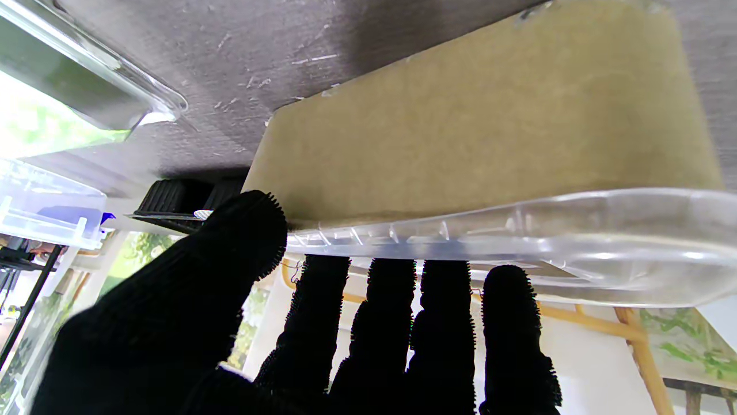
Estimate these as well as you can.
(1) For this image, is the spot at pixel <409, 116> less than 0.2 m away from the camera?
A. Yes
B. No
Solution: A
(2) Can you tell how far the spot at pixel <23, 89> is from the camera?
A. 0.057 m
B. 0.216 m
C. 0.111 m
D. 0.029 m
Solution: C
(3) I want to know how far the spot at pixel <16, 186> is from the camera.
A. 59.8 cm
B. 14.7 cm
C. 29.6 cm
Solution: C
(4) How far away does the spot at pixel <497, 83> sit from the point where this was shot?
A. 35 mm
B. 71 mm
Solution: B
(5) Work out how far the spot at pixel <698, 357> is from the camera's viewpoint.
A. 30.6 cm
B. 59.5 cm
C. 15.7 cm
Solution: A
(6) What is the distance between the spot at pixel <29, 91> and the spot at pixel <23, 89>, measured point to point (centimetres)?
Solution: 0.2 cm
